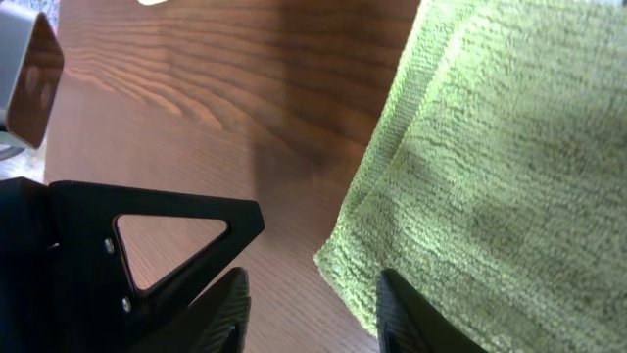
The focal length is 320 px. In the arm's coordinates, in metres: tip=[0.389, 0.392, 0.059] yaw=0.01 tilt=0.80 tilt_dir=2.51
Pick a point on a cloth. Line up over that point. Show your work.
Cloth: pixel (490, 147)
Going straight down, the gripper lands at: (384, 261)
Offset right in the picture ≈ 0.038 m
Offset up in the picture ≈ 0.046 m
Picture right, in the arm's axes = (cos(yaw), sin(yaw)) = (cos(0.01), sin(0.01)) = (1.000, 0.010)
Picture up, in the arm's axes = (-sin(yaw), cos(yaw)) = (-0.010, 1.000)
Move = offset right · picture right + offset up · picture up = 0.038 · (1.000, 0.010) + 0.046 · (-0.010, 1.000) = (0.038, 0.046) m
Target = tip + move = (0.389, 0.392) + (0.038, 0.046) = (0.427, 0.438) m
Length of the move = √(0.038² + 0.046²) = 0.060 m
Lined up before the move (within 0.02 m)? 0.060 ≥ 0.02, so no
